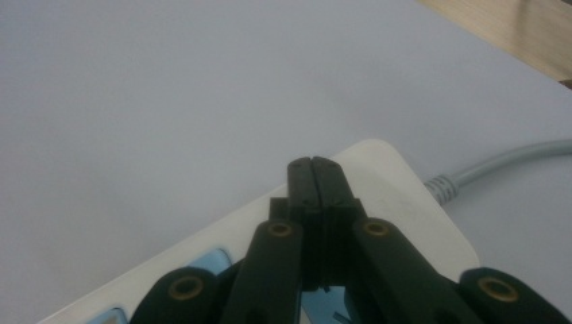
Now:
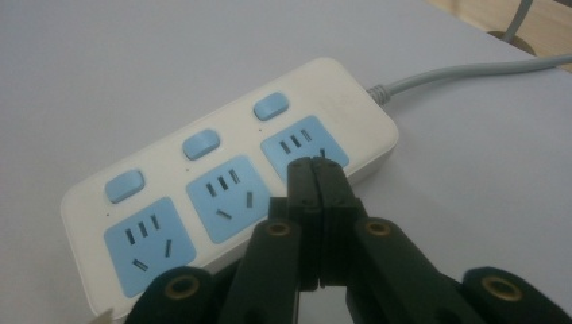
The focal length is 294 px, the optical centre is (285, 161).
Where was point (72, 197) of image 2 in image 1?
out of view
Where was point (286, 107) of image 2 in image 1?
hidden
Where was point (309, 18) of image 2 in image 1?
[345, 63]
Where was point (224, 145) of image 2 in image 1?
hidden
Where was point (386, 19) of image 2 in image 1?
[441, 68]
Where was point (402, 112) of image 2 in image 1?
[466, 203]
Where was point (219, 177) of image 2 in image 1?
out of view
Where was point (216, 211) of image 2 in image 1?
out of view
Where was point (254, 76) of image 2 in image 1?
[276, 142]
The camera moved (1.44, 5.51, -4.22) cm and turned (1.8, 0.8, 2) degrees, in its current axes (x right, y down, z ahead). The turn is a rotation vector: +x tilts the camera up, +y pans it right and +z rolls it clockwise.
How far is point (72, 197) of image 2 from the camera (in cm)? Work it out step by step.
In image 1: out of view, so can't triangulate
Estimated depth ≈ 14.4 cm
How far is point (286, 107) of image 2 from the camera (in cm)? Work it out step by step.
In image 1: hidden, so can't triangulate
Estimated depth ≈ 16.1 cm
